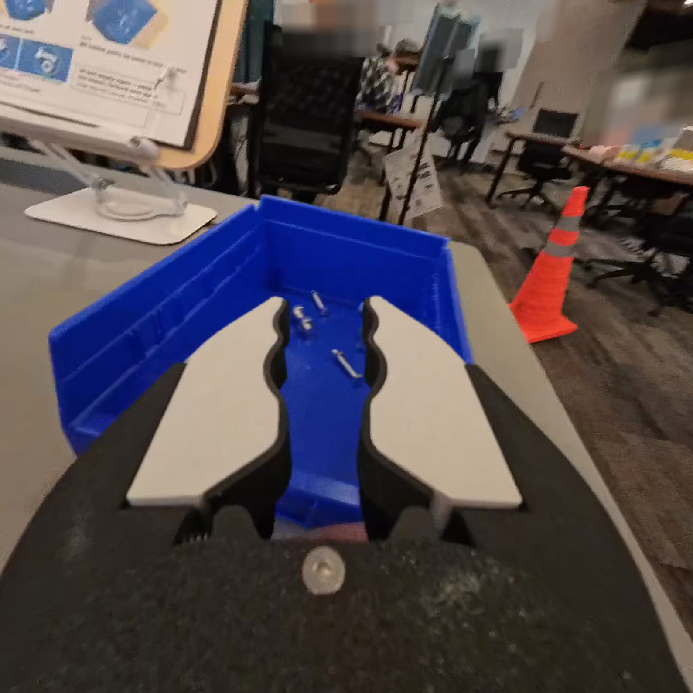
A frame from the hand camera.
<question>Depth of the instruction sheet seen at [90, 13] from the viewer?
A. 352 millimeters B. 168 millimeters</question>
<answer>A</answer>
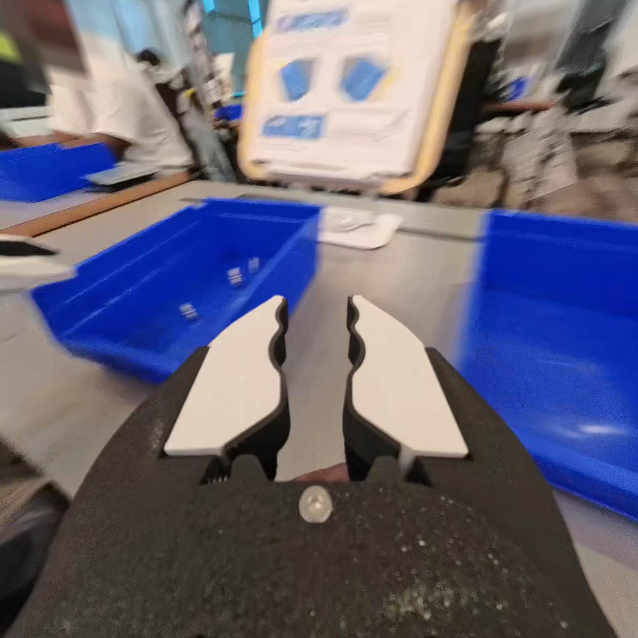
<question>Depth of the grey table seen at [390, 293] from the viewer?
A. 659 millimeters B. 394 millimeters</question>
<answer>B</answer>
